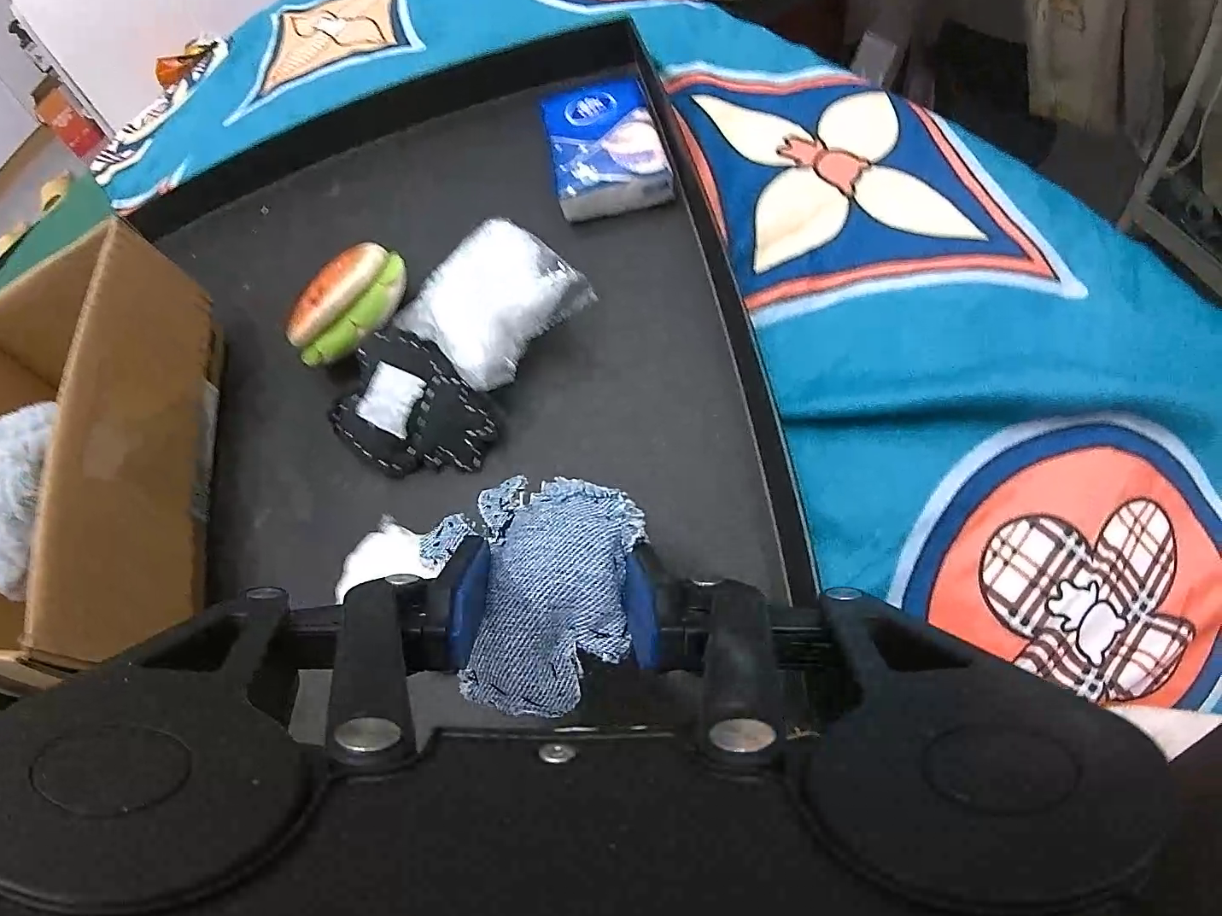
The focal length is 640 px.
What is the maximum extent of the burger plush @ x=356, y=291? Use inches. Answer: 2.4
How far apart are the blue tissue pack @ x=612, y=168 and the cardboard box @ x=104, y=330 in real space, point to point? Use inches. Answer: 9.1
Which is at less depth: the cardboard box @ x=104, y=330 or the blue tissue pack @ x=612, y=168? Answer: cardboard box
